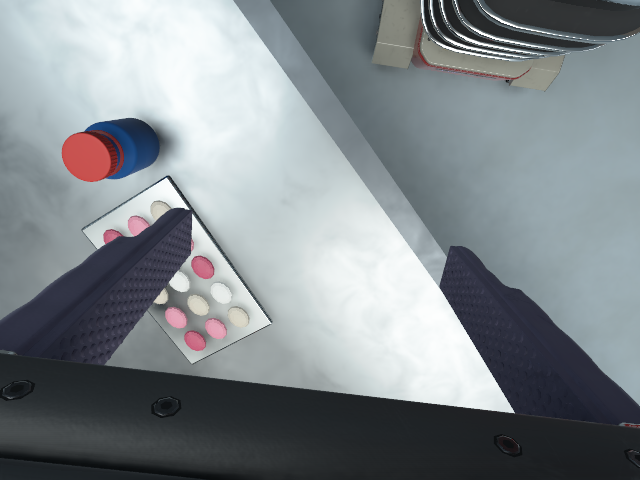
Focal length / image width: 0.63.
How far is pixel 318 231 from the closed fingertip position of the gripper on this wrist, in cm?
32.2

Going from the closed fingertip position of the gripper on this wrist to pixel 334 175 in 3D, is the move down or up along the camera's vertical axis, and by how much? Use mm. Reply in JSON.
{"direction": "up", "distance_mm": 84}

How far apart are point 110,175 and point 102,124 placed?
0.052 meters

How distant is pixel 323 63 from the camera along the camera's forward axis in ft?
4.078

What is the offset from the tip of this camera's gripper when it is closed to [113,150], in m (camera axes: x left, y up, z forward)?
(0.200, 0.091, 0.188)

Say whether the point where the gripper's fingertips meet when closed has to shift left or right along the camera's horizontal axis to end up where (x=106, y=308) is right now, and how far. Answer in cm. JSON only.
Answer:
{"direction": "left", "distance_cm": 6.2}

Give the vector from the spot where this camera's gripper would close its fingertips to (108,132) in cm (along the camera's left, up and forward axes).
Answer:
(21.3, 11.3, 20.5)

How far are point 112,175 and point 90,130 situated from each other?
48 millimetres

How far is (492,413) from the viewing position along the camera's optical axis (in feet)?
0.256

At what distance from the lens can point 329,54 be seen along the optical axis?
4.049ft

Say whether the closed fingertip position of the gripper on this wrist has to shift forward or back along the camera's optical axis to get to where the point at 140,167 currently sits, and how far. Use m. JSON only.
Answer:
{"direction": "forward", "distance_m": 0.248}

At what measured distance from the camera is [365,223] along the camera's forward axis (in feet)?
1.725

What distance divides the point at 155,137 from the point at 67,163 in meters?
0.111

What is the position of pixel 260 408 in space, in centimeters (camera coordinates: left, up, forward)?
(1.0, -2.9, 7.1)

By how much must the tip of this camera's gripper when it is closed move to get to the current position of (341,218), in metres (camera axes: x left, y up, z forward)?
(-0.027, 0.032, 0.315)

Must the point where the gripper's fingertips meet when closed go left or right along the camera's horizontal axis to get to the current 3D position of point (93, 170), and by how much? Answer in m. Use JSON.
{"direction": "left", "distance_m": 0.217}

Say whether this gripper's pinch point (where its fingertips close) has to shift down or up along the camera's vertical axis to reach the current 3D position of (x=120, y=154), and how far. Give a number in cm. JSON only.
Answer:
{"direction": "up", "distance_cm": 9.1}

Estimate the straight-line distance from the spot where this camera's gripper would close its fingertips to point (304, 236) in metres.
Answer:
0.325

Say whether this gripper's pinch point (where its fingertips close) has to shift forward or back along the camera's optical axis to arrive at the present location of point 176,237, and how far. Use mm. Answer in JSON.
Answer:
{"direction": "back", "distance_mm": 29}

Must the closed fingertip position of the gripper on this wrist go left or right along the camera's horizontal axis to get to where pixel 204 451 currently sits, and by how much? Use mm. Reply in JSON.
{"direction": "left", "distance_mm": 17}
